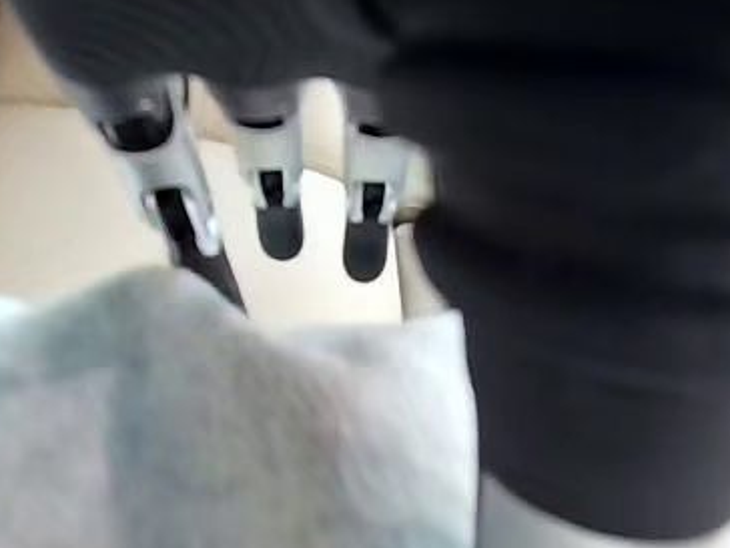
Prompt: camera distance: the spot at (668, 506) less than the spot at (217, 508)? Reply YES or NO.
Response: YES

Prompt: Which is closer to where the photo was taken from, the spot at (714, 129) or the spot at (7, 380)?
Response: spot at (714, 129)

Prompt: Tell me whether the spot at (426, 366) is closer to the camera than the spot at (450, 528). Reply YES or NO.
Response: NO

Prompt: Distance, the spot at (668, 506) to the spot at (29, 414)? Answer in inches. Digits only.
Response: 4.6

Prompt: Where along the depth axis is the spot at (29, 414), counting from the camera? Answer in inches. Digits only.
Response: 4.7

